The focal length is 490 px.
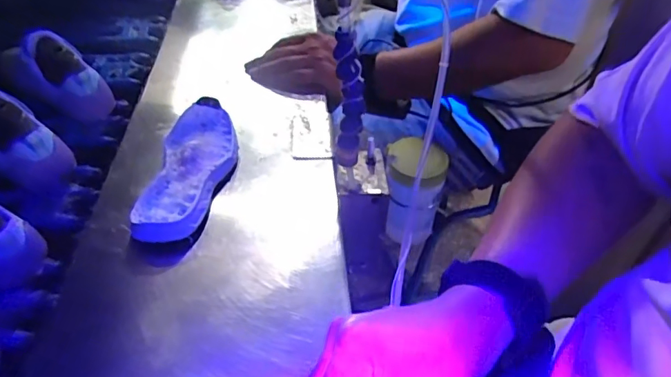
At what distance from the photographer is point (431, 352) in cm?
27.4

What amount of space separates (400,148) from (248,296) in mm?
282

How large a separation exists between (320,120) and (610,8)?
0.446 meters

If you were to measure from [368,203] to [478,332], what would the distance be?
0.314m

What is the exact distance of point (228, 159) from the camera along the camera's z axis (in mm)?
514

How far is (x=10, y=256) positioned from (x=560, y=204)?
0.453 m

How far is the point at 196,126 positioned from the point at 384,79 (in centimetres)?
26.1

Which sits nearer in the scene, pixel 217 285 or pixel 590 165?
pixel 590 165

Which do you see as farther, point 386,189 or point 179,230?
point 386,189

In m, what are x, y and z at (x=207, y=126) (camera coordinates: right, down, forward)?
(-0.144, -0.069, 0.555)

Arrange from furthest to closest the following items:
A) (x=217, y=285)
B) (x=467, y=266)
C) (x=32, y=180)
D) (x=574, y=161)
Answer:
(x=32, y=180) → (x=217, y=285) → (x=574, y=161) → (x=467, y=266)

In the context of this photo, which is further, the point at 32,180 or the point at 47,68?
the point at 47,68

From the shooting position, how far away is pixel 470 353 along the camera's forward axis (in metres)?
0.278

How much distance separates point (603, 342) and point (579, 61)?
52.4cm

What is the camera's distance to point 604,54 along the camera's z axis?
74.2cm

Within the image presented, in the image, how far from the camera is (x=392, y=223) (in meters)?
0.658

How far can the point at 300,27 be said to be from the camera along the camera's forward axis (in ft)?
2.681

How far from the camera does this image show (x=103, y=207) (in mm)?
485

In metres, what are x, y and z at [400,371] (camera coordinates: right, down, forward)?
(0.035, 0.098, 0.265)

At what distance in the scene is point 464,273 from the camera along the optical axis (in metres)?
0.331

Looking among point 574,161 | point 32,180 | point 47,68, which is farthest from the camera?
point 47,68

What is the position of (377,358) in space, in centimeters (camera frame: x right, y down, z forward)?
(2.2, 9.1, 26.5)

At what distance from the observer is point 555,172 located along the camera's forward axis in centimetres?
37.2
